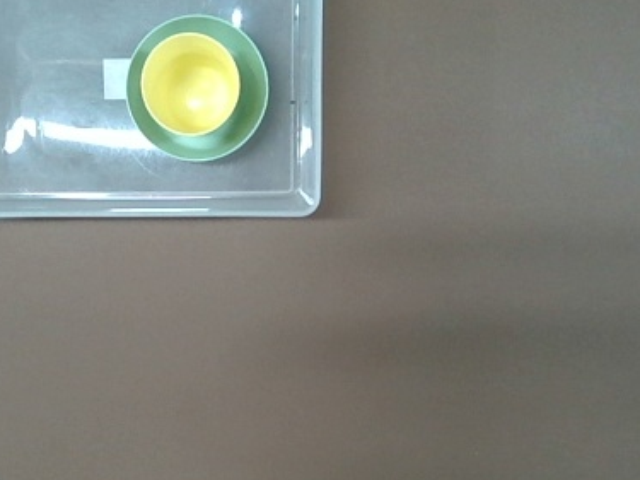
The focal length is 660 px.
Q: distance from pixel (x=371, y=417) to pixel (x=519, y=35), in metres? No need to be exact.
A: 0.37 m
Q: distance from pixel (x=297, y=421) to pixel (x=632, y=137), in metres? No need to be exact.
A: 0.40 m
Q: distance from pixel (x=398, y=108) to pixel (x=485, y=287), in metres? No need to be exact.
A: 0.18 m
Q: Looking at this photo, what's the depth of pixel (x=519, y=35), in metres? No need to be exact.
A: 0.61 m
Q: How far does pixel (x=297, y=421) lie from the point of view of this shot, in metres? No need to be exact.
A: 0.63 m
